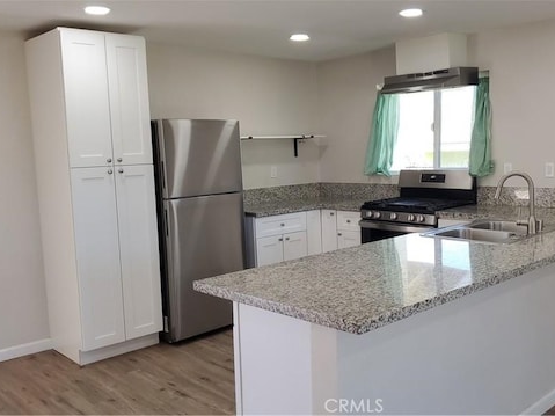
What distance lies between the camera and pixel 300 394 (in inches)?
75.3

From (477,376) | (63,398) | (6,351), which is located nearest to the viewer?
(477,376)

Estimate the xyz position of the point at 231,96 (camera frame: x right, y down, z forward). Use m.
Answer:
(-0.40, -0.97, 4.96)

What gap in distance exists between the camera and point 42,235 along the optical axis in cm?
395

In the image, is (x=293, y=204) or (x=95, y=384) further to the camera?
(x=293, y=204)

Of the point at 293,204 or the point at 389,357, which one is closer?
the point at 389,357

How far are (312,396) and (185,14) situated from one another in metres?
2.49

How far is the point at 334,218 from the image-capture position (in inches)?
188

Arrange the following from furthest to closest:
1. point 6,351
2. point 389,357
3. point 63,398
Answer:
point 6,351 → point 63,398 → point 389,357

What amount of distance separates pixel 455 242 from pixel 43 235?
274cm

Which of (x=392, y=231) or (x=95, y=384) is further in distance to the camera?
(x=392, y=231)

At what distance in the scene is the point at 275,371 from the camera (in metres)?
1.99

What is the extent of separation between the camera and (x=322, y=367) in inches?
70.5

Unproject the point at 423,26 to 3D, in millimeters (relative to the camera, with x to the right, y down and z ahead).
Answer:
(1023, -1274, 3939)

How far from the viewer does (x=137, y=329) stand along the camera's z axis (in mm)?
3926

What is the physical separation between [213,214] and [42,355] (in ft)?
4.93

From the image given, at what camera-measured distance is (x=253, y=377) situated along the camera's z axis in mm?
2106

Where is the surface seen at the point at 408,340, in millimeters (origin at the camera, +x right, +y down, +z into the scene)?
(463, 466, 1988)

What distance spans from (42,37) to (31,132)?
645 mm

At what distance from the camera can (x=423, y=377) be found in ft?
6.76

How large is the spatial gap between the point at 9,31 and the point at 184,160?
4.52 feet

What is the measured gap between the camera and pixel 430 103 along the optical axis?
471 cm

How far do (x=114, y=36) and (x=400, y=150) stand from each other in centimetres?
258
